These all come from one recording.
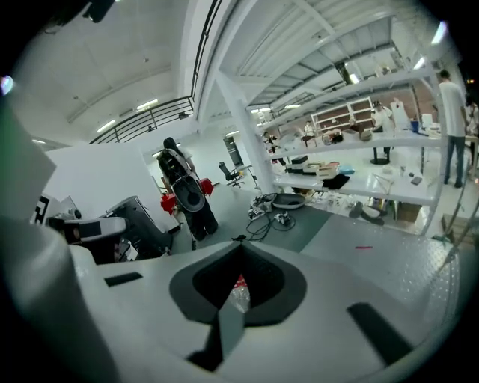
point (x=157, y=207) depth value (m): 2.0
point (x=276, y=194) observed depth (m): 1.6
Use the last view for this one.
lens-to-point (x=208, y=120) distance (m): 3.6
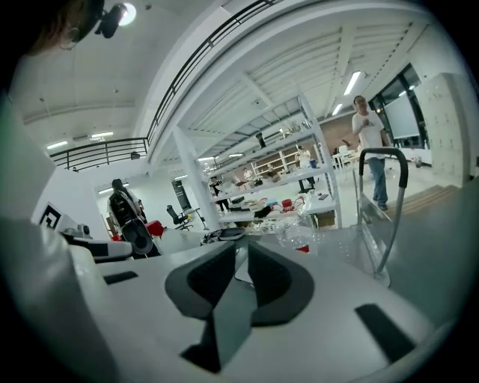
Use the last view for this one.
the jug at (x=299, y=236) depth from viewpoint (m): 0.6
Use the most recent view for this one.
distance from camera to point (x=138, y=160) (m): 3.2
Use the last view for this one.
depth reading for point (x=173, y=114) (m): 1.9
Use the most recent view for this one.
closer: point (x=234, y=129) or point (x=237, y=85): point (x=234, y=129)
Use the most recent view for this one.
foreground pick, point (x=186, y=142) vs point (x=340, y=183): point (x=186, y=142)
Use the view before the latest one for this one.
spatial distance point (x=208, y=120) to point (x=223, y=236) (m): 3.8
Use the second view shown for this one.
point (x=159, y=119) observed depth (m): 2.7
